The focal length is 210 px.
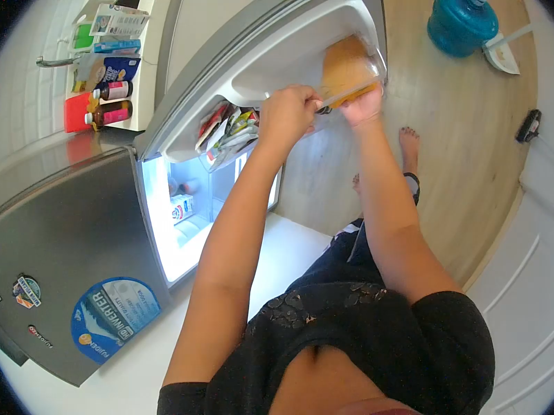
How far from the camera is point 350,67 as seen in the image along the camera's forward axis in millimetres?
295

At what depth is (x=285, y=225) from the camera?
52.20 inches

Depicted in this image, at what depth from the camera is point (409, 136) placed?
0.83m

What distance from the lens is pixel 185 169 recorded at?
109.7 centimetres

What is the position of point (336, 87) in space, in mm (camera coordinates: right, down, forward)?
(103, -214, 323)

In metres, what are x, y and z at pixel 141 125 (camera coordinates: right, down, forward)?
(-0.299, -0.179, 0.373)

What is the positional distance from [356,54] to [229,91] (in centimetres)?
22.6

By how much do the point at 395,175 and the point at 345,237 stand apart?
48.4 centimetres

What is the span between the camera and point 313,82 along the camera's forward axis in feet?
1.12

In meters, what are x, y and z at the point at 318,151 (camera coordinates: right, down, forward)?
(0.226, -0.313, 1.134)

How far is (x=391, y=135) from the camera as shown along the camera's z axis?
88.1 centimetres

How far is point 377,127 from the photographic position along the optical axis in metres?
0.32

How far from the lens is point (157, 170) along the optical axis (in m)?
0.63

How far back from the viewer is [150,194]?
2.115 feet
